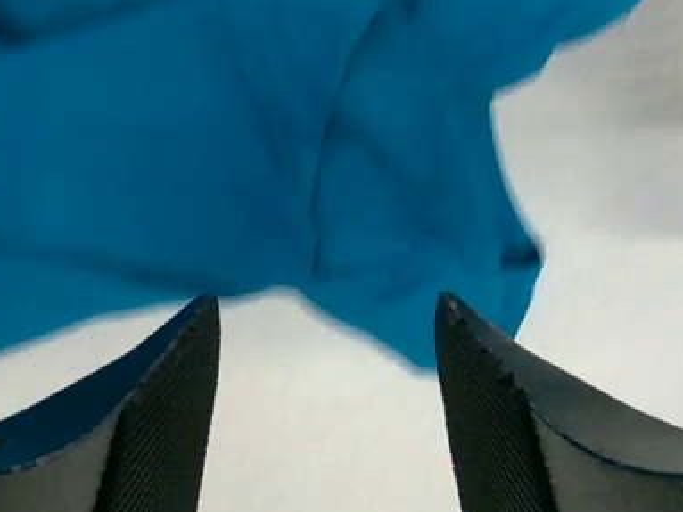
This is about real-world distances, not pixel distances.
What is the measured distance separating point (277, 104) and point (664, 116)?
0.156 metres

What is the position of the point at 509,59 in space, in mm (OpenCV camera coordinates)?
(51, -60, 211)

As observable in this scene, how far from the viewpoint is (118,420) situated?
3.34 inches

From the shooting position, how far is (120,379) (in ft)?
0.326

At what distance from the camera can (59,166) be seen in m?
0.223

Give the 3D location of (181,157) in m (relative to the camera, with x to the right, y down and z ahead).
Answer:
(-0.054, -0.033, 0.233)

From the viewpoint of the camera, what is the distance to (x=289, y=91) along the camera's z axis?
0.228 metres

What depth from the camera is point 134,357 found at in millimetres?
109

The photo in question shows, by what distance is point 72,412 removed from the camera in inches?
3.41

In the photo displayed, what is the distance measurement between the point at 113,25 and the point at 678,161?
22.3 cm

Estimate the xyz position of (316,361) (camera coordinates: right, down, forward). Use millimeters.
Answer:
(-10, 42, 286)

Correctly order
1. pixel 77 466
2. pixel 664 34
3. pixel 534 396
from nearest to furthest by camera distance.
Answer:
1. pixel 77 466
2. pixel 534 396
3. pixel 664 34

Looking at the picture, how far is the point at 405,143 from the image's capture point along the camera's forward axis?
0.750ft

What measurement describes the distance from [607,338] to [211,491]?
0.181 meters

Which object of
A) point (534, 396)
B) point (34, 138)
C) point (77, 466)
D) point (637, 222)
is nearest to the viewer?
point (77, 466)

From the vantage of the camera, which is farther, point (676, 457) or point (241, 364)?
point (241, 364)

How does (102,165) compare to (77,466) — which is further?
(102,165)

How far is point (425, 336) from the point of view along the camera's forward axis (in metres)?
0.247

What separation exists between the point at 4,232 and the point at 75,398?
0.150 meters

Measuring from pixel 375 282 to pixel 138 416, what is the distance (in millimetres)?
153

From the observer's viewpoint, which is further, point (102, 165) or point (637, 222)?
point (637, 222)

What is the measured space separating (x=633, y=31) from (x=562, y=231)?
0.082 m

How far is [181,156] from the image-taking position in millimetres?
232
